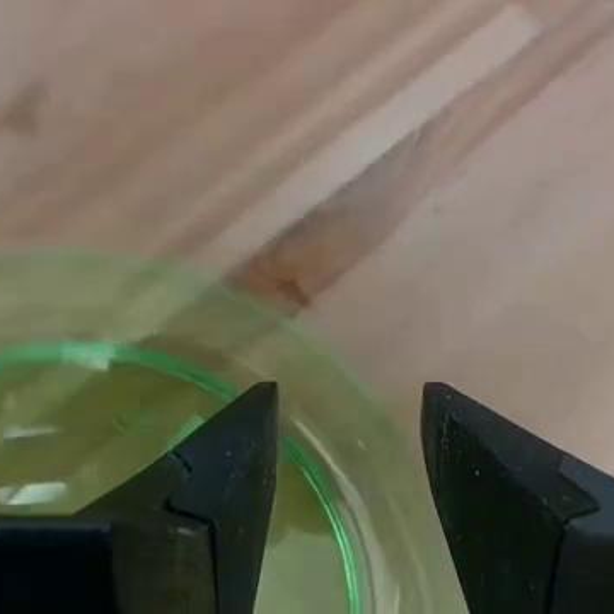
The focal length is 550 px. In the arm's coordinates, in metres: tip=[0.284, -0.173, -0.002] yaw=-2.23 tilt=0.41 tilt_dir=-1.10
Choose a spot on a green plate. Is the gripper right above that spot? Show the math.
Green plate: at (16, 428)
Going straight down, the gripper lands at: (341, 398)
Gap right in the picture ≈ -0.068 m
Gap up in the picture ≈ -0.004 m
Picture right, in the arm's axes = (cos(yaw), sin(yaw)) = (cos(-2.23), sin(-2.23)) = (-0.612, -0.790)
Picture up, in the arm's axes = (-sin(yaw), cos(yaw)) = (0.790, -0.612)
Move = gap right × picture right + gap up × picture up = -0.068 × (-0.612, -0.790) + (-0.004) × (0.790, -0.612) = (0.038, 0.056) m
Goal = tip + move = (0.284, -0.173) + (0.038, 0.056) = (0.322, -0.117) m
Distance to move = √(0.038² + 0.056²) = 0.068 m
Lined up (within 0.02 m)? 0.068 ≥ 0.02, so no
